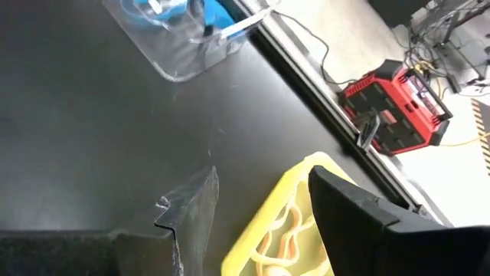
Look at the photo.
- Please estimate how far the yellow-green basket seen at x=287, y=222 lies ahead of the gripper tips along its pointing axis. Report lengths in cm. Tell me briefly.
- 16.9 centimetres forward.
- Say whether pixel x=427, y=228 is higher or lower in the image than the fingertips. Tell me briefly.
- In the image, pixel x=427, y=228 appears lower than the fingertips.
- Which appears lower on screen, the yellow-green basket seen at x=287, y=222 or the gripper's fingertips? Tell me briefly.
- The yellow-green basket seen at x=287, y=222 is lower in the camera image.
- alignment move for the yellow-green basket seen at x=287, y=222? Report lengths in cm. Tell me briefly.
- Approximately 4.6 centimetres right and 16.2 centimetres down.
